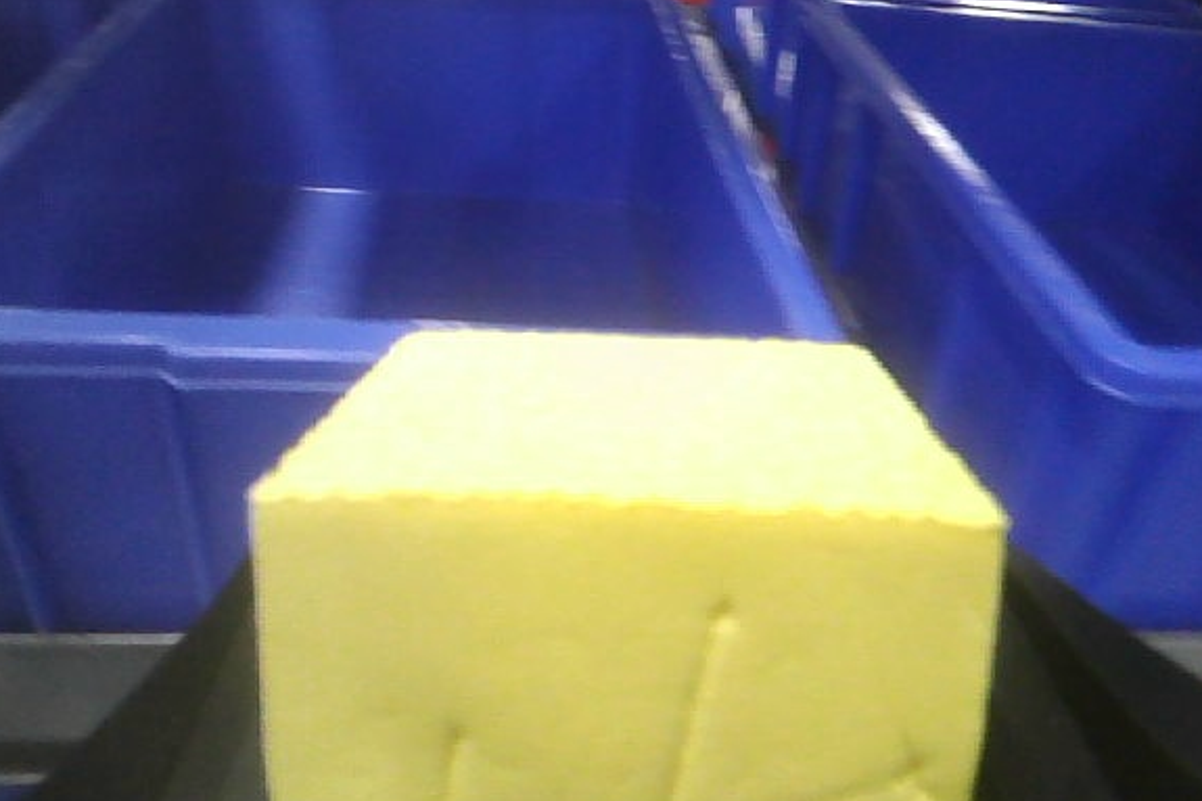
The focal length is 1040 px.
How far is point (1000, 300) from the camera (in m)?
0.494
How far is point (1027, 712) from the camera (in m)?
0.087
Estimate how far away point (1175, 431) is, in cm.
40.7
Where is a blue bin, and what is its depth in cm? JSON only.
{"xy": [285, 162], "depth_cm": 80.2}
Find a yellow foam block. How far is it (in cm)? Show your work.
Location: (611, 599)
Edge pixels: (258, 596), (996, 596)
Size in pixels = 996 - 258 = 738 px
Actual size ≈ 5.4 cm
Distance = focal length * actual size / size in pixels = 1040 * 5.4 / 738 = 7.6 cm
